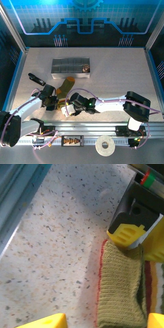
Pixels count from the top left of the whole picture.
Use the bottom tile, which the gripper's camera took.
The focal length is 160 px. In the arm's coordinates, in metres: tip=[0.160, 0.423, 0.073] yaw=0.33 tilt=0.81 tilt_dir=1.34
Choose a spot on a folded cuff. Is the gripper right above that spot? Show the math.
Folded cuff: pixel (122, 293)
Going straight down, the gripper lands at: (74, 312)
Error right in the picture ≈ 0.032 m
Error up in the picture ≈ 0.016 m
Picture right, in the arm's axes = (cos(yaw), sin(yaw)) = (cos(0.33), sin(0.33)) = (0.946, 0.324)
Picture up, in the arm's axes = (-sin(yaw), cos(yaw)) = (-0.324, 0.946)
Move = error right * picture right + error up * picture up = 0.032 * (0.946, 0.324) + 0.016 * (-0.324, 0.946) = (0.025, 0.026) m
Goal = tip + move = (0.160, 0.423) + (0.025, 0.026) = (0.185, 0.449) m
Distance to move = sqrt(0.025^2 + 0.026^2) = 0.036 m
Lined up (within 0.02 m)? 0.036 >= 0.02, so no
